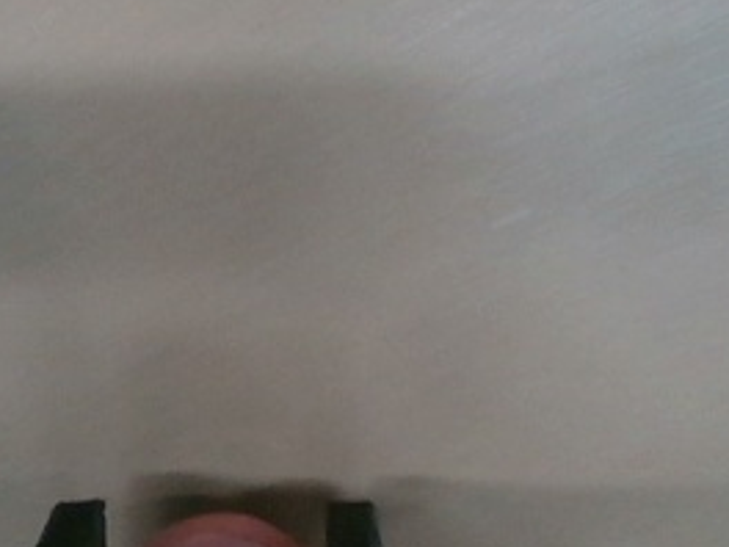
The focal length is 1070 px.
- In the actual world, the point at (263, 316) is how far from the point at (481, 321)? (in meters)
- 0.033 m
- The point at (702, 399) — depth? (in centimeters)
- 16.9 cm
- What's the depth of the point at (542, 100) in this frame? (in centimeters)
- 16.2 cm
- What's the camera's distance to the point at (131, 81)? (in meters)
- 0.161 m
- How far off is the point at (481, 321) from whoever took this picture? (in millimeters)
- 167 mm
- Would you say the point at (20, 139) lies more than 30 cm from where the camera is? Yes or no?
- No
